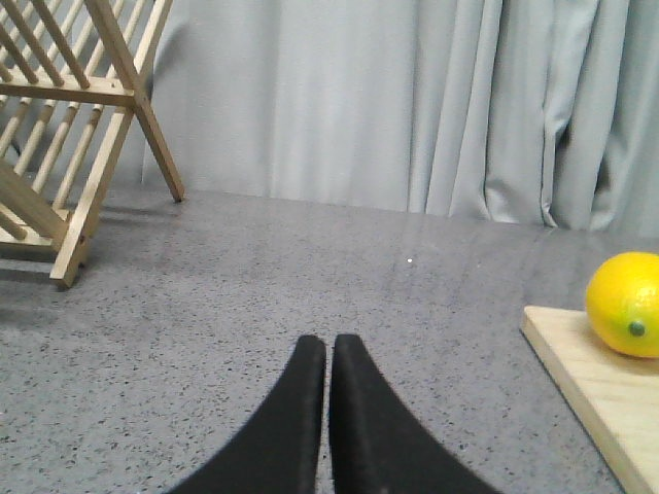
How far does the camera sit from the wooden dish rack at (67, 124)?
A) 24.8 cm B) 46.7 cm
B) 46.7 cm

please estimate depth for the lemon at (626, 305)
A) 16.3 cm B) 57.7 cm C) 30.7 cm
C) 30.7 cm

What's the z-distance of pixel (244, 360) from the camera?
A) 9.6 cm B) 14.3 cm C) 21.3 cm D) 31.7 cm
D) 31.7 cm

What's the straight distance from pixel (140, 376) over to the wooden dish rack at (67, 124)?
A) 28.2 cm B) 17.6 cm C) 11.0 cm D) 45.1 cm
A) 28.2 cm

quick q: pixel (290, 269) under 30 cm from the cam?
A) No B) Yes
A) No

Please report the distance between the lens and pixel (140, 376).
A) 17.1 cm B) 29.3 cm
B) 29.3 cm

